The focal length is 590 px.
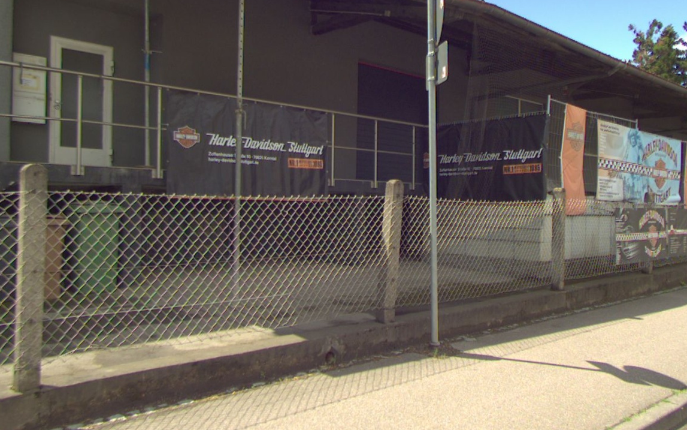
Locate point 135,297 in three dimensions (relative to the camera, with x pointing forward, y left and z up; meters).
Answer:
(6.76, 2.36, -0.90)

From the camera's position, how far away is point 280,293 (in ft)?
24.0

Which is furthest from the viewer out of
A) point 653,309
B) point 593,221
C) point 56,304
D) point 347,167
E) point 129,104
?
point 347,167

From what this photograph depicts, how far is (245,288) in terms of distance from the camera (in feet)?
24.8

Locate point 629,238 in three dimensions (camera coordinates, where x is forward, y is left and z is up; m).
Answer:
(8.71, -4.17, -0.33)

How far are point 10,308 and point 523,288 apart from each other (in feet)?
20.4

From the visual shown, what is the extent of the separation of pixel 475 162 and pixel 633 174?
354 cm

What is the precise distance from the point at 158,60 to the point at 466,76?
26.3 feet

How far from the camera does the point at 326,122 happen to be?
9.59m

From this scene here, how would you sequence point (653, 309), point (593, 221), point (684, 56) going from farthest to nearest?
point (684, 56)
point (593, 221)
point (653, 309)

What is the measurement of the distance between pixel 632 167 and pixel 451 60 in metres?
7.87

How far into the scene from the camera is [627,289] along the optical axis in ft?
28.9

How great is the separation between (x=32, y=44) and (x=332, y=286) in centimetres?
555

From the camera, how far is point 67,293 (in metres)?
6.84

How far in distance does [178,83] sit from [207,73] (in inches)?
23.5

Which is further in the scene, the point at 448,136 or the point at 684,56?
the point at 684,56

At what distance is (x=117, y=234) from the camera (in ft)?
24.9

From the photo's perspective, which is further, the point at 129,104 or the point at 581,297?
the point at 129,104

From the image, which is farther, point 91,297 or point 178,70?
point 178,70

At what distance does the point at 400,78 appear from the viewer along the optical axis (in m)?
13.7

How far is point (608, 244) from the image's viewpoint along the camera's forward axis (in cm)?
1084

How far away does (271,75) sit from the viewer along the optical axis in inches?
426

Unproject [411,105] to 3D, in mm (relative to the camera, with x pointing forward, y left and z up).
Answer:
(13855, -1577, 2453)
